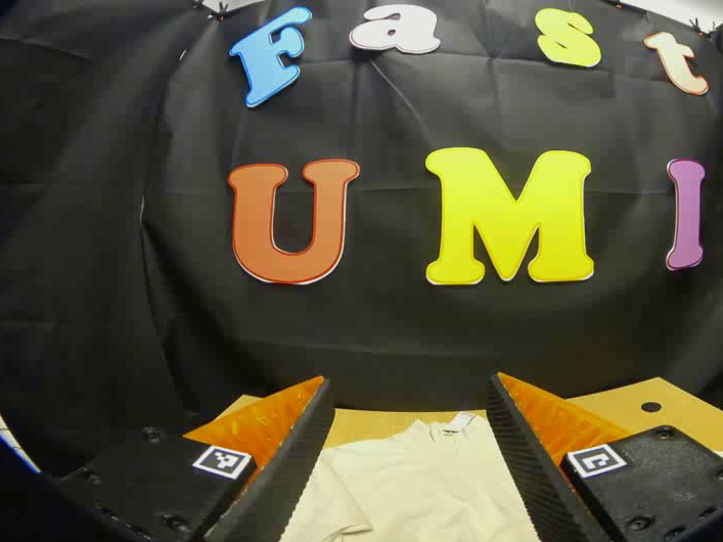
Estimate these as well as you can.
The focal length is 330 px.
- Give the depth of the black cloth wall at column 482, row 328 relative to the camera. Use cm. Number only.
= 60.6
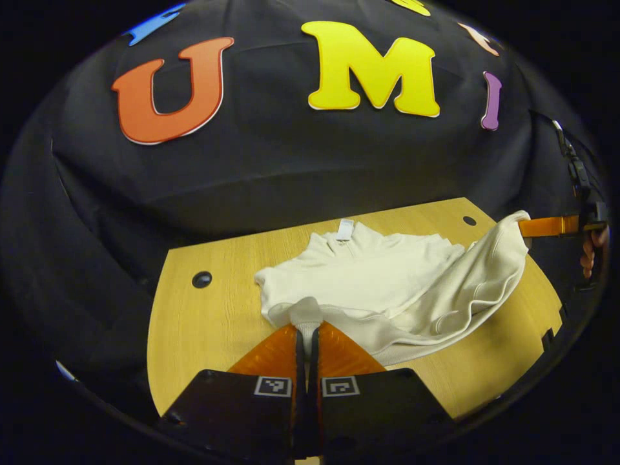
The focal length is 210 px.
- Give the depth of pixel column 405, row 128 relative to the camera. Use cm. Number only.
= 43.3
